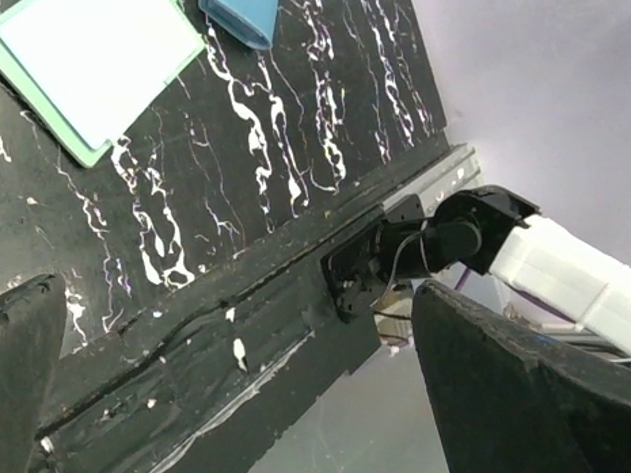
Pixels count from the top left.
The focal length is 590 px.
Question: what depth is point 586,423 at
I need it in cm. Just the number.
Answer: 7.9

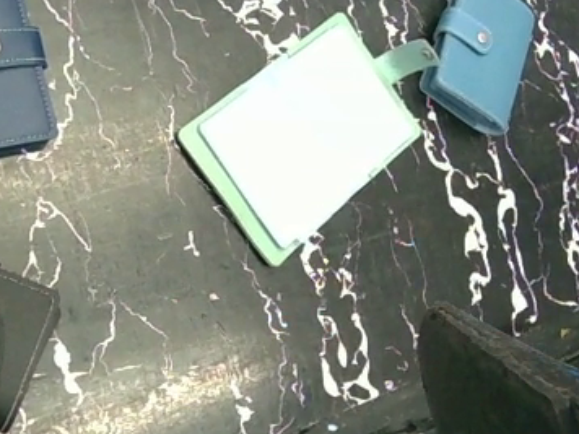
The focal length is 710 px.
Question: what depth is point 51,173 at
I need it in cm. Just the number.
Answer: 38.5

